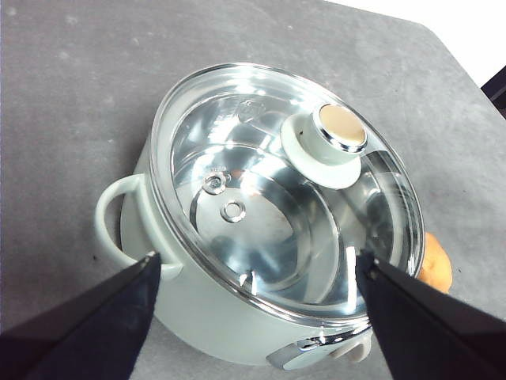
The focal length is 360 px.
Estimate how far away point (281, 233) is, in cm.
40.2
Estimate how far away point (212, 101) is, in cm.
31.7
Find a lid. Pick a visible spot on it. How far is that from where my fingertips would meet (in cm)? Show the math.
Where the fingertips would meet: pixel (258, 263), depth ≈ 13.3 cm
Lid: pixel (261, 214), depth ≈ 40.5 cm
Forward = object depth - fingertip depth = 40.5 - 13.3 = 27.2 cm
Right of the fingertips ≈ 0.3 cm
Down from the fingertips ≈ 0.1 cm
Straight-line distance = √(forward² + right² + down²) = √(27.2² + 0.3² + 0.1²) = 27.2 cm
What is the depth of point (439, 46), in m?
1.01
